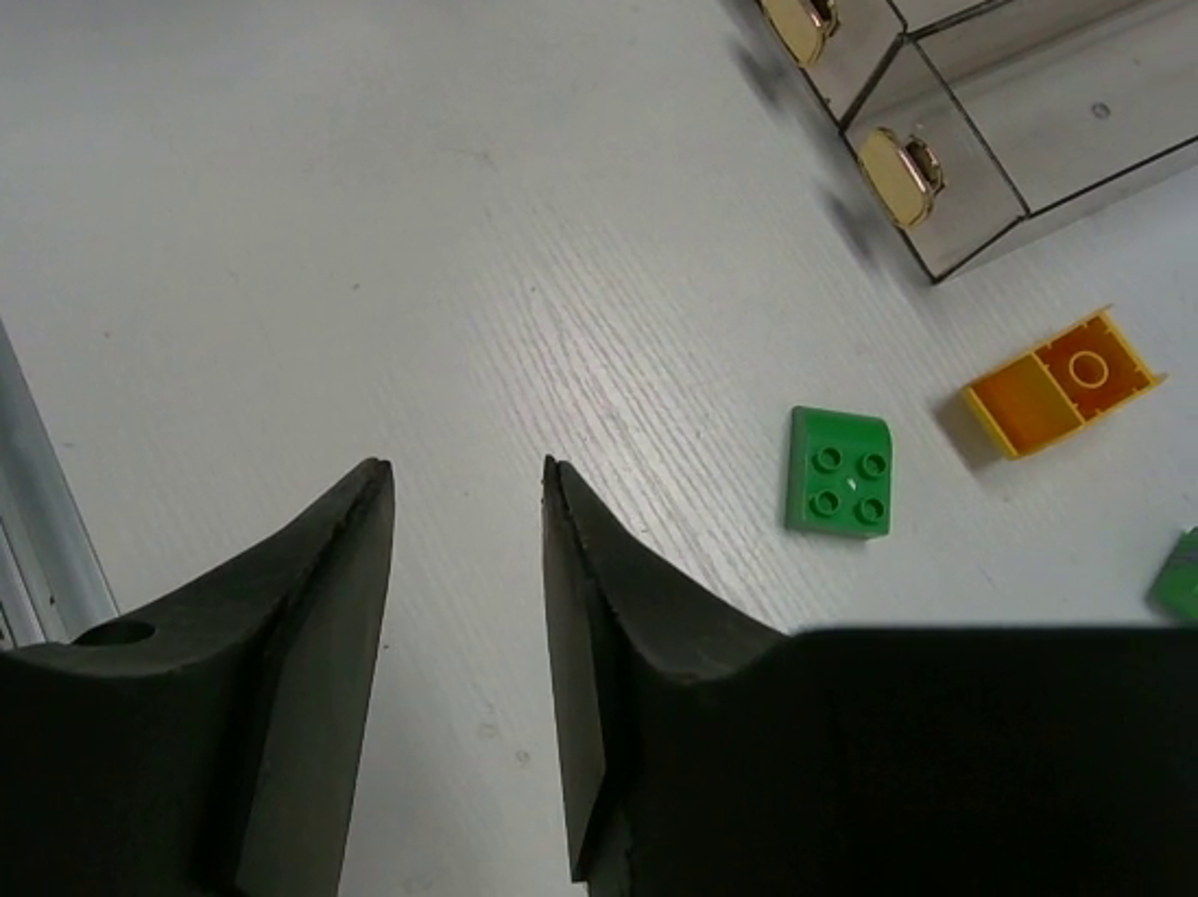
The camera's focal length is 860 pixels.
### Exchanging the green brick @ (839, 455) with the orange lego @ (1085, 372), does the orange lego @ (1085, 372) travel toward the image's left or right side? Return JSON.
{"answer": "left"}

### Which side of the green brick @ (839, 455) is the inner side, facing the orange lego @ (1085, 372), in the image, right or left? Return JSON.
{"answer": "right"}

